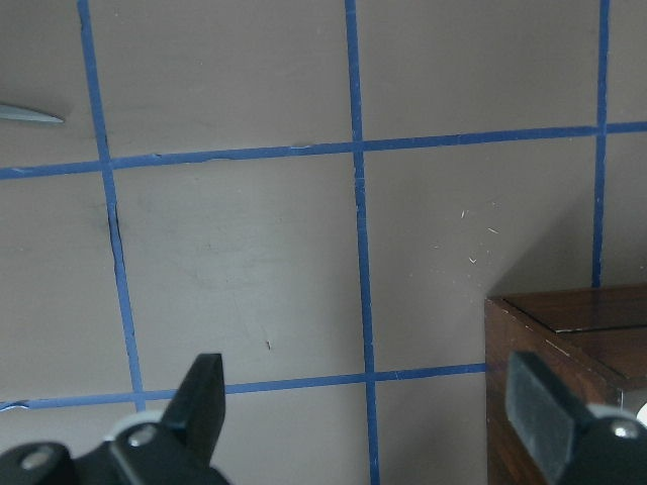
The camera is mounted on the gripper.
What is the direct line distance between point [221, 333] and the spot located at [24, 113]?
approx. 10.8 inches
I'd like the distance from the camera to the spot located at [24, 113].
approx. 17.0 inches
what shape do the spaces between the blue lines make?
They are roughly rectangular, close to square.
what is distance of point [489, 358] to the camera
approx. 18.9 inches
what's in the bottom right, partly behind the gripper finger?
a dark brown wooden box or block
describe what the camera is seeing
A grey-beige surface marked with a grid of blue lines, with a dark brown wooden object at the lower right, a pointed grey tip at the left edge, and two dark gripper fingers at the bottom.
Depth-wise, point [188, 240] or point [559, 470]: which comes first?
point [559, 470]
